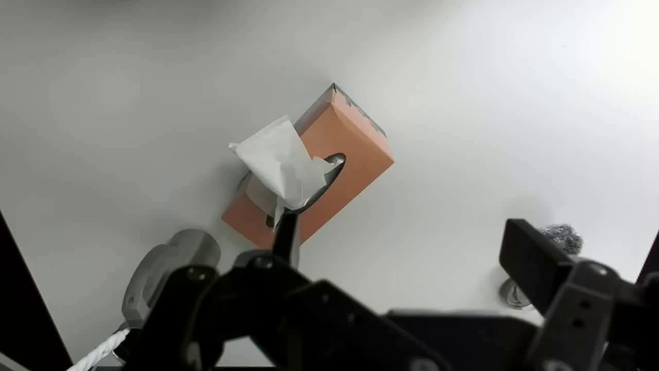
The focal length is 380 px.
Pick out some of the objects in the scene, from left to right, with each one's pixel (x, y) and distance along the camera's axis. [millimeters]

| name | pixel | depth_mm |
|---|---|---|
| gray plastic handle | [187, 247] | 653 |
| white tissue | [284, 172] | 439 |

